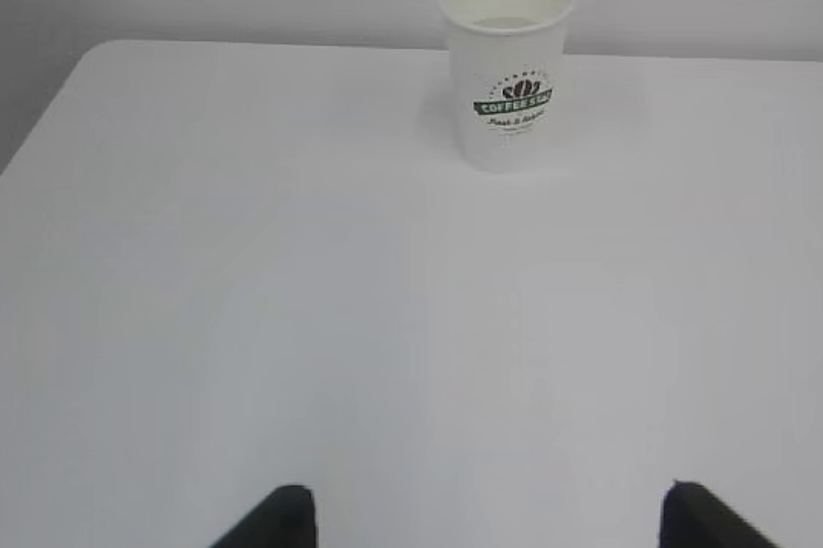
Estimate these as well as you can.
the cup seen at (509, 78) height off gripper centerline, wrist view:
up by 5.7 cm
